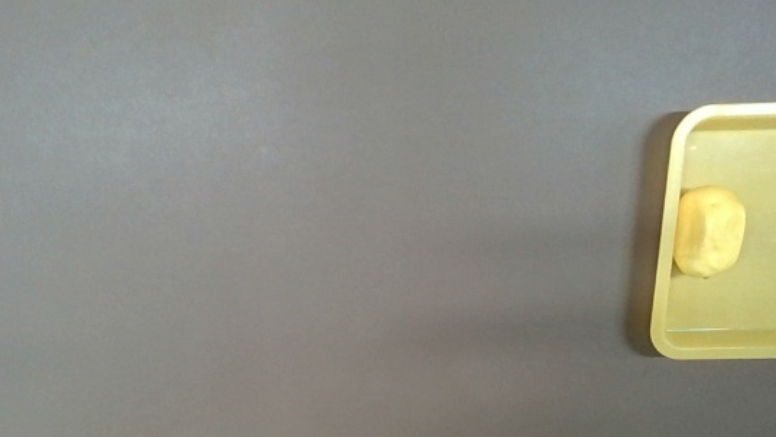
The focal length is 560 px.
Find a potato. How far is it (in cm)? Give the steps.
Position in the image: (713, 216)
Opposite edges: (705, 277), (714, 187)
Size in pixels = sqrt((714 - 705)^2 + (277 - 187)^2) = 90 px
Actual size ≈ 9.1 cm
Depth = focal length * actual size / size in pixels = 560 * 9.1 / 90 = 56.6 cm
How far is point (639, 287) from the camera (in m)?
0.606
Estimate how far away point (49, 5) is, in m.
0.570
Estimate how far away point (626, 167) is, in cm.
57.9
